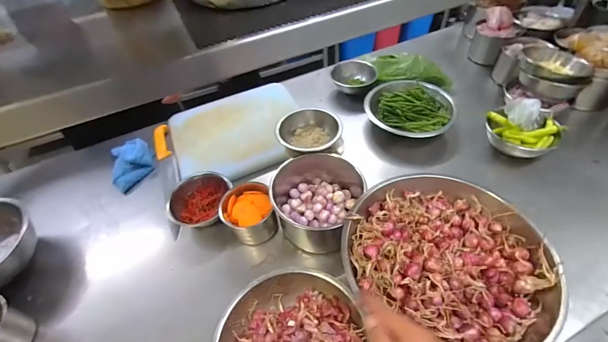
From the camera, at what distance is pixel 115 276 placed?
68.9 cm

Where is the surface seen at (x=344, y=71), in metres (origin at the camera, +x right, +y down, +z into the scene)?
(0.137, -0.341, 1.045)

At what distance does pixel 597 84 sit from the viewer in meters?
0.876

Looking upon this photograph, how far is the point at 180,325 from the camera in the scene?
0.623 meters

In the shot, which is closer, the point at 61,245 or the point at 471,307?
the point at 471,307

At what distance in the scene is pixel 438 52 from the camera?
4.355 feet

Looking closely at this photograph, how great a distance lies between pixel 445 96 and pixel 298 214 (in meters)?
0.575

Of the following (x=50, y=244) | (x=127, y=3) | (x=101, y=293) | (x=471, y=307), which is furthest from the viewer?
(x=50, y=244)

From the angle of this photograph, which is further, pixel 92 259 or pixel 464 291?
pixel 92 259

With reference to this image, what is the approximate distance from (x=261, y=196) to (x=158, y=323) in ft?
1.078

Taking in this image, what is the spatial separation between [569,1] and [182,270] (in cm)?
189.8

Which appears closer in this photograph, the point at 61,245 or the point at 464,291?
the point at 464,291

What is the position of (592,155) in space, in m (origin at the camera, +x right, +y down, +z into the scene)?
(0.769, -0.042, 0.817)

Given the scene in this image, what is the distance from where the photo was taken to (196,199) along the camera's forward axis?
0.760 m

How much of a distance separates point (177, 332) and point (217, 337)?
17.1 cm

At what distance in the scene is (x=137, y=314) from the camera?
633mm

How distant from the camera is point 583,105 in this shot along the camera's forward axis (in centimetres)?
93.1

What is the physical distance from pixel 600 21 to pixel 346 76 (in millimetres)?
1195

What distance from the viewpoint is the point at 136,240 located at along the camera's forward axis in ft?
2.481

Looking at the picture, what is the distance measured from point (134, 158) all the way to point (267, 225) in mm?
451

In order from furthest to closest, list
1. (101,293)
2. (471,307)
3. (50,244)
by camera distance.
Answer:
(50,244) → (101,293) → (471,307)

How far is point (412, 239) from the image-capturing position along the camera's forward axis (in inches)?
22.73

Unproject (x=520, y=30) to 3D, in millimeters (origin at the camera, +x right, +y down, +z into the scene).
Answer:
(760, -493, 1078)
